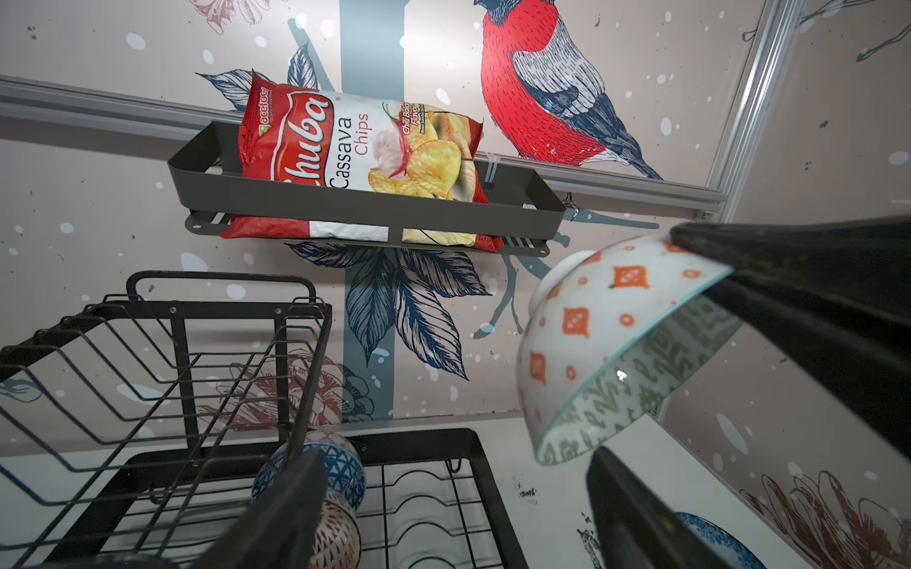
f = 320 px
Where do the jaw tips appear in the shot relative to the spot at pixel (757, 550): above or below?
above
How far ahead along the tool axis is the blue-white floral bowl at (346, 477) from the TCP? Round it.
16 cm
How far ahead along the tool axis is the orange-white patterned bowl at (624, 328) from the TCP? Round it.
2 cm
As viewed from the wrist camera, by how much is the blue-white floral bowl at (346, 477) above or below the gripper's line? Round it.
down: 24 cm
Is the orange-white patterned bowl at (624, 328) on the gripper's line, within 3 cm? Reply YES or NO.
NO
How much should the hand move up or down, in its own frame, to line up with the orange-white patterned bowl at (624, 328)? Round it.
up: 3 cm
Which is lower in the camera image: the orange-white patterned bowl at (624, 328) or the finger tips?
the finger tips
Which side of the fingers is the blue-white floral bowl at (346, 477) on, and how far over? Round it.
left: 11 cm
